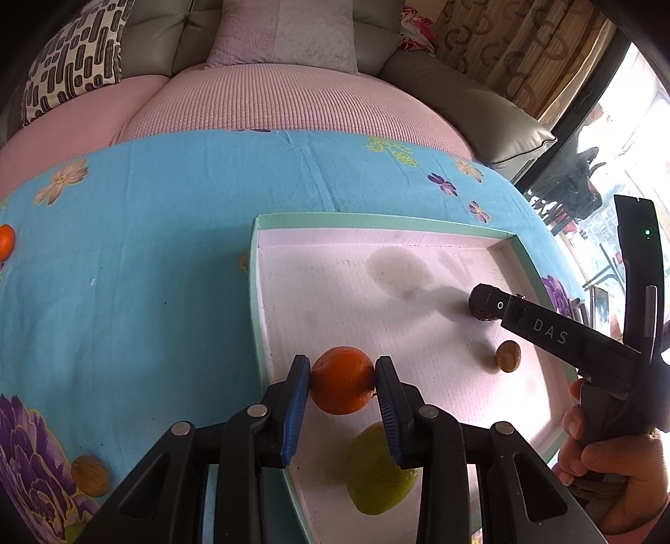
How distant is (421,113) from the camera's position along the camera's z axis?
1.530 feet

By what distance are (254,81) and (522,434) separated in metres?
0.649

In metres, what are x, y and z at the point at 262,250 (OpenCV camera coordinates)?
(-0.055, -0.032, 0.176)

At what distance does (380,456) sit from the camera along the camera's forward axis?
0.102m

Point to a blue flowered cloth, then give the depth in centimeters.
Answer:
[146,250], 15.0 centimeters

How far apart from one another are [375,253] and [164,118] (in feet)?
1.236

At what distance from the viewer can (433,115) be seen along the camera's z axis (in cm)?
49.0

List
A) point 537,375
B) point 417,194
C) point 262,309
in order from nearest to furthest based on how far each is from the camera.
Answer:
point 262,309
point 537,375
point 417,194

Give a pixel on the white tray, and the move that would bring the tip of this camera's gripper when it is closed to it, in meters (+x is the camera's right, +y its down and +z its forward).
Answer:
(356, 293), offset (0.012, -0.036, 0.052)

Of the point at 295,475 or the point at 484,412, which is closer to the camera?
the point at 295,475

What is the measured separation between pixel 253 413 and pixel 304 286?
0.107 m

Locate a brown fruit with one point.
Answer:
(90,476)

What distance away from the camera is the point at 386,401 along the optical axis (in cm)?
9.3

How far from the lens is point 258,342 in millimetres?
119

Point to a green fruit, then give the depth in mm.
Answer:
[379,473], 98 mm

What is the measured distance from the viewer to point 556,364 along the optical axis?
211 mm

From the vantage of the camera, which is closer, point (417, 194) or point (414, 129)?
point (417, 194)

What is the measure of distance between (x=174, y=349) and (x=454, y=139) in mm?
631

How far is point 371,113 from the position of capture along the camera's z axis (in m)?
0.381

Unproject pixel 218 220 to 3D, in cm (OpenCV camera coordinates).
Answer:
(-9.6, -5.9, 18.1)

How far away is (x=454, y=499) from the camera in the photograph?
4.1 centimetres
